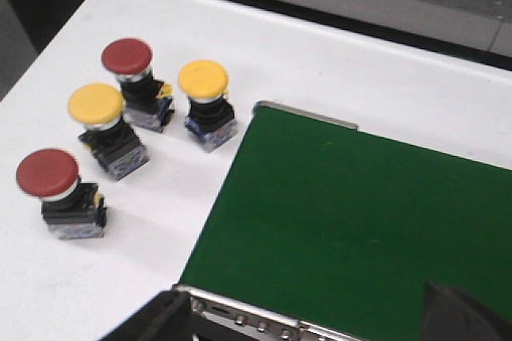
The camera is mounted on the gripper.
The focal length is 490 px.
depth at the red cap @ <126, 56> = 37.7 cm
the red cap @ <126, 56> - width = 3.8 cm
depth at the yellow button @ <97, 103> = 35.3 cm
the red cap @ <126, 56> / the yellow button @ <97, 103> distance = 4.8 cm
